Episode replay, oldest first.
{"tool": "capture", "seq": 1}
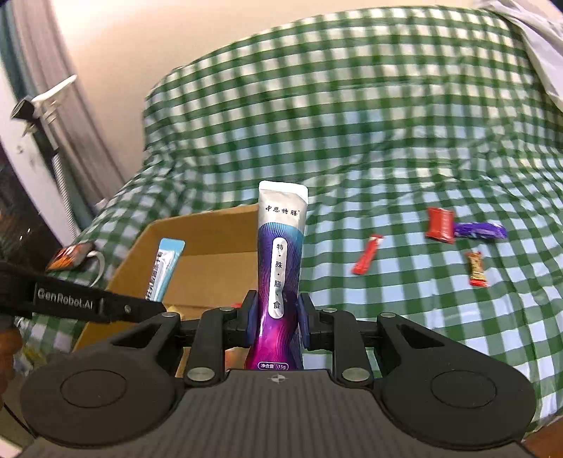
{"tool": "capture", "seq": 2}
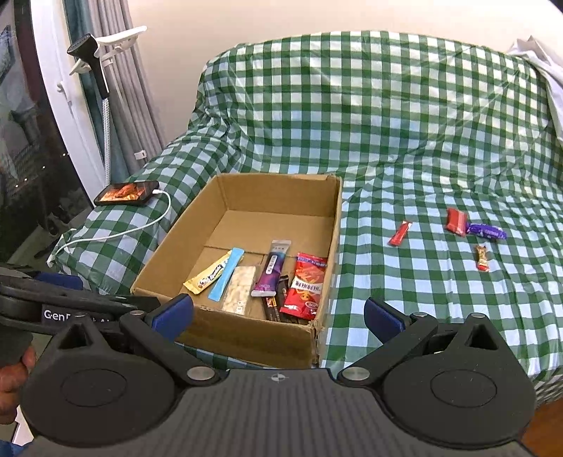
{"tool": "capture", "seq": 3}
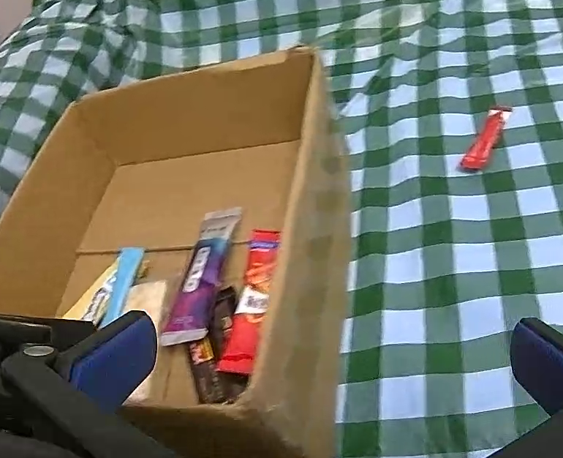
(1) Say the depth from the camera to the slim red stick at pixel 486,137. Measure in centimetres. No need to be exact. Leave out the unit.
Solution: 50
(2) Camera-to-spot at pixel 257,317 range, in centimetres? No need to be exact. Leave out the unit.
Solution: 40
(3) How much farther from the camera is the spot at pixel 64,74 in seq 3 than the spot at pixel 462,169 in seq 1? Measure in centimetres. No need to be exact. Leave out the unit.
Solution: 15
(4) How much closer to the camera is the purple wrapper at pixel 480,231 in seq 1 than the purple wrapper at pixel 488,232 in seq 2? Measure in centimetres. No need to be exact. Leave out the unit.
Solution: 9
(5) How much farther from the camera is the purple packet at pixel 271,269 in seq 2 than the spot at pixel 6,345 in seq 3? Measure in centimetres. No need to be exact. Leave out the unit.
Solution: 31
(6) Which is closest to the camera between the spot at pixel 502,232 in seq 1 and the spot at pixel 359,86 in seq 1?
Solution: spot at pixel 502,232 in seq 1
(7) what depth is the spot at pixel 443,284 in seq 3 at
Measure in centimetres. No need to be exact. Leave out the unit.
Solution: 41
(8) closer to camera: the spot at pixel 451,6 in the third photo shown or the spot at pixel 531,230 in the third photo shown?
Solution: spot at pixel 531,230 in the third photo shown
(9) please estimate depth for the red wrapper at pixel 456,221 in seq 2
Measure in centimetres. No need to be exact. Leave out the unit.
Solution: 52
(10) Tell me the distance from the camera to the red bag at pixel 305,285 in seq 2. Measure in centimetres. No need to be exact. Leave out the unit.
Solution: 42
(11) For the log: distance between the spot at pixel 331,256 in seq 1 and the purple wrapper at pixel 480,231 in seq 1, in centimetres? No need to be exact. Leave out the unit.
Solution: 29
